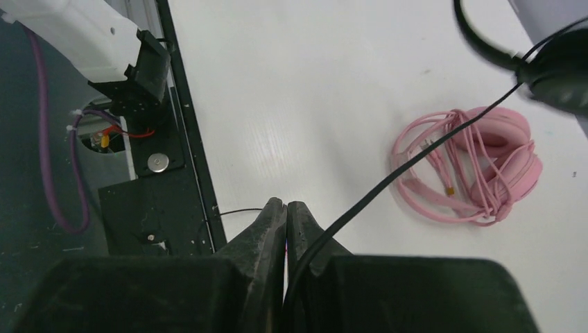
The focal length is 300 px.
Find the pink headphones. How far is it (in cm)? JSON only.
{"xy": [495, 140], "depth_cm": 46.4}
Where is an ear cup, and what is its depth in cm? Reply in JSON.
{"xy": [523, 168], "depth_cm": 41.3}
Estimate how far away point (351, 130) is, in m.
0.505
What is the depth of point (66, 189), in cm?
41.5
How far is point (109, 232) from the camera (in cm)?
40.7
